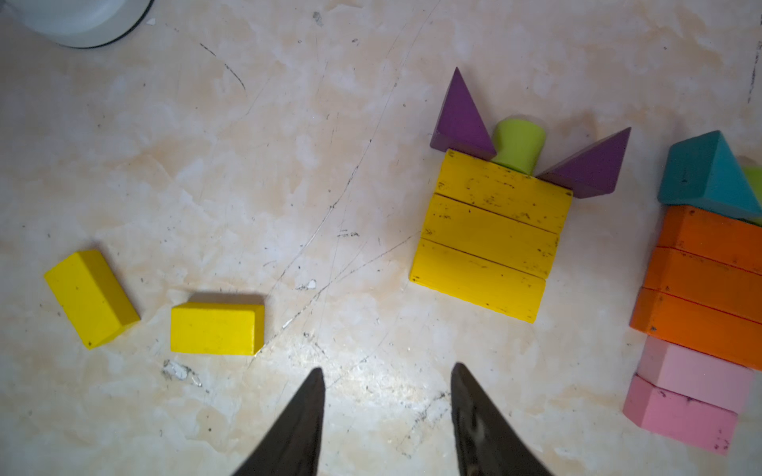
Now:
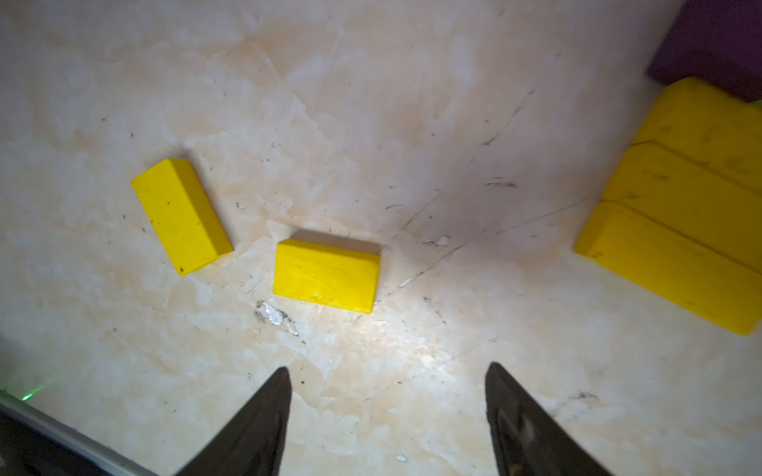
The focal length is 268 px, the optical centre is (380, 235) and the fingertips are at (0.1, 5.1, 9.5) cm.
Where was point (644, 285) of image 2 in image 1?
[455, 296]
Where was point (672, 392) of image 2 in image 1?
[508, 378]
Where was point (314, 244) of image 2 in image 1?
[204, 304]
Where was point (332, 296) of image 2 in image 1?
[220, 345]
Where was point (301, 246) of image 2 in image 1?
[191, 307]
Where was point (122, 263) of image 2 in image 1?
[39, 347]
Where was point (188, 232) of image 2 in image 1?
[95, 310]
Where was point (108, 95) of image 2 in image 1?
[28, 206]
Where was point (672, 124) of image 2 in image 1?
[444, 180]
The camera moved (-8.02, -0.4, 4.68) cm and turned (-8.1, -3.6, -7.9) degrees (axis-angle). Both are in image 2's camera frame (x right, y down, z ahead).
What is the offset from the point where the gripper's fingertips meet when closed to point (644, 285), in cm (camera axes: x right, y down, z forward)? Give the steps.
In image 1: (455, 296)
Lens distortion: small
Without the rotation = (455, 296) rotated by (8.1, 3.6, 7.9) degrees = (465, 269)
Parallax in x = 465 - 644 = -179 px
Pixels from centre = 465 - 380 = 85 px
Depth = (focal length * move right - pixels from centre * move ahead) / parallax = (268 * (-8.02) - 85 * 4.68) / (-179) = (-2149.36 - 397.8) / (-179) = -2547.16 / (-179) = 14.2 cm
Right of the camera ~ 14.1 cm
Down from the camera ~ 2.5 cm
From the fingertips = (right, down, depth) - fingertips = (14.1, 2.5, 14.2) - (0.1, 5.1, 9.5) = (14.0, -2.6, 4.7) cm
Would the fingertips close on that exact spot? no
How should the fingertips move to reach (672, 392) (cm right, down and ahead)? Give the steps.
In image 1: (508, 378)
Lens distortion: small
Without the rotation = (508, 378) rotated by (8.1, 3.6, 7.9) degrees = (502, 352)
Parallax in x = 502 - 672 = -170 px
Pixels from centre = 502 - 380 = 122 px
Depth = (focal length * move right - pixels from centre * move ahead) / parallax = (268 * (-8.02) - 122 * 4.68) / (-170) = (-2149.36 - 570.96) / (-170) = -2720.32 / (-170) = 16.0 cm
Right of the camera ~ 17.5 cm
Down from the camera ~ 8.8 cm
From the fingertips = (right, down, depth) - fingertips = (17.5, 8.8, 16.0) - (0.1, 5.1, 9.5) = (17.4, 3.7, 6.5) cm
Would the fingertips close on that exact spot? no
